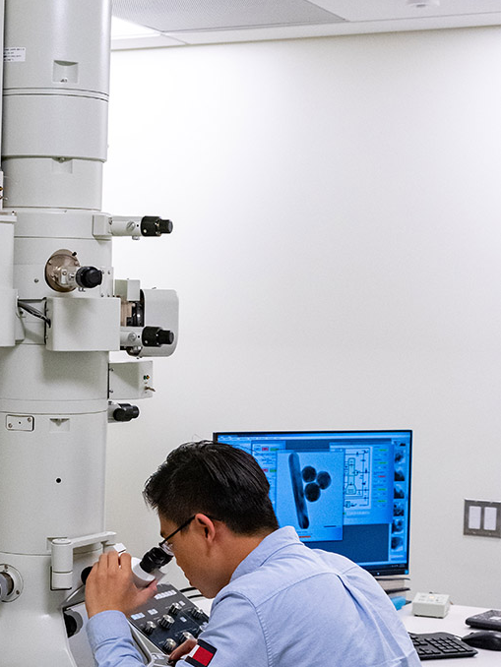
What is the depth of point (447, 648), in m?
2.623
